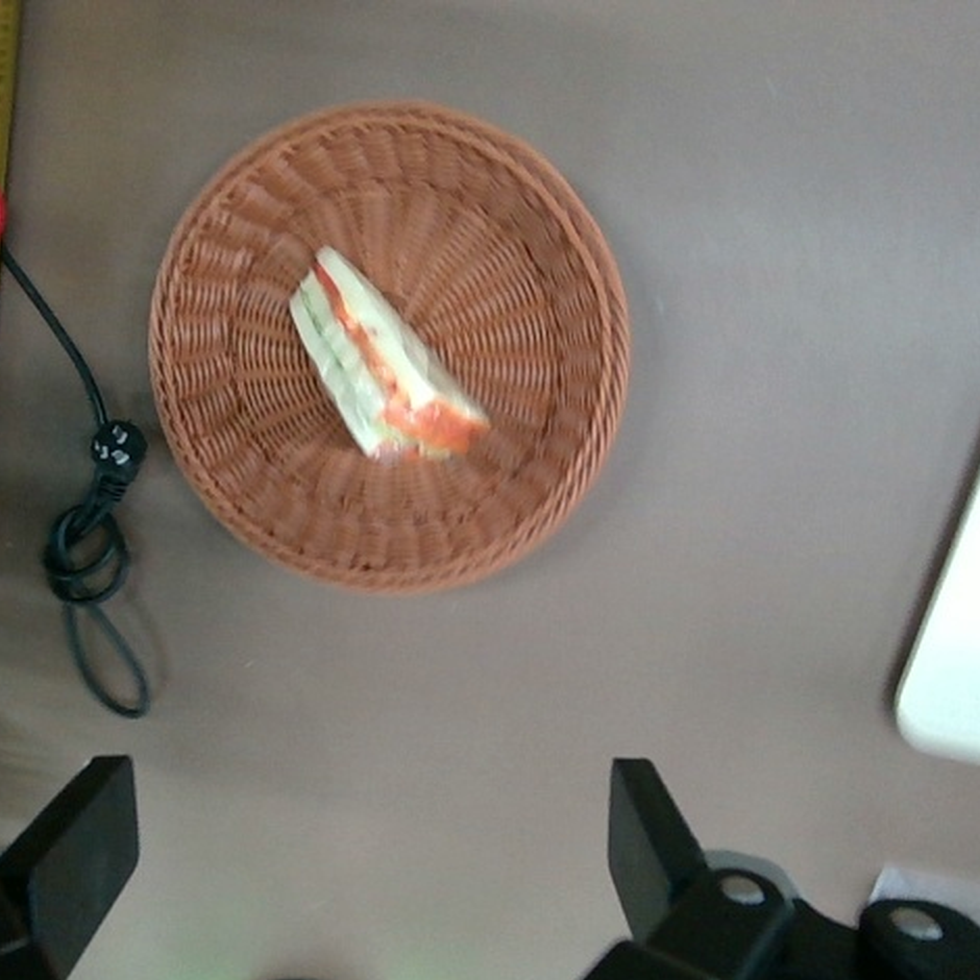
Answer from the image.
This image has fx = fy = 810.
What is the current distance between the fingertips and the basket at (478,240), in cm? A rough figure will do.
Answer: 41 cm
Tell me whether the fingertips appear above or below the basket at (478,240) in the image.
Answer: below
